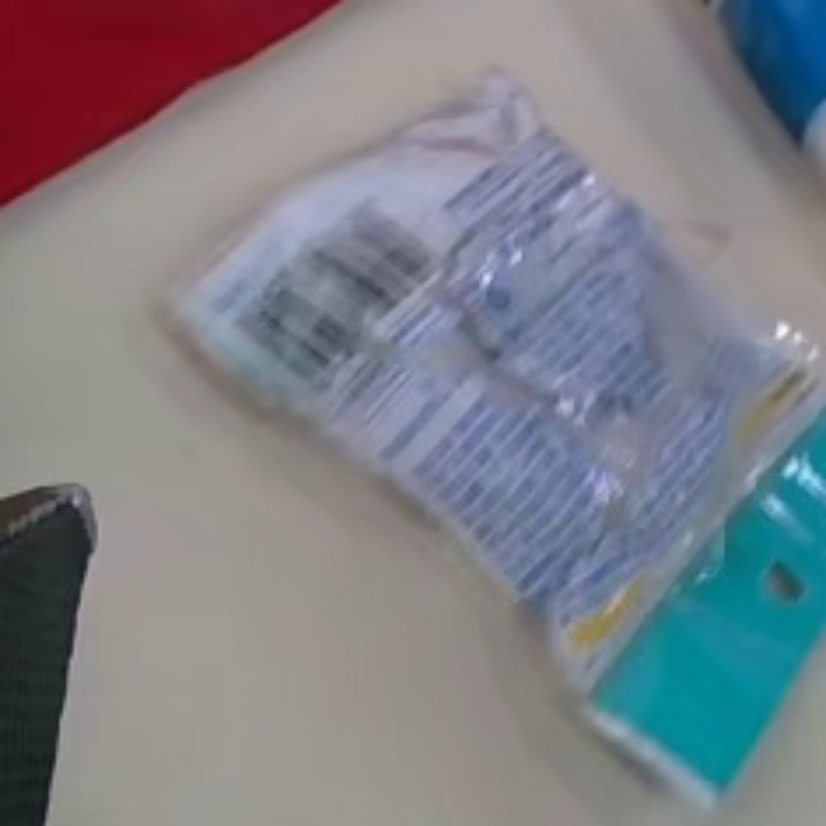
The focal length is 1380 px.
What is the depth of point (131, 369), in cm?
17.2
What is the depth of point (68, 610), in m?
0.099
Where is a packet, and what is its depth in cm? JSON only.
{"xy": [456, 302], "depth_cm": 19.5}
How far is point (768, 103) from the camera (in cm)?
24.2
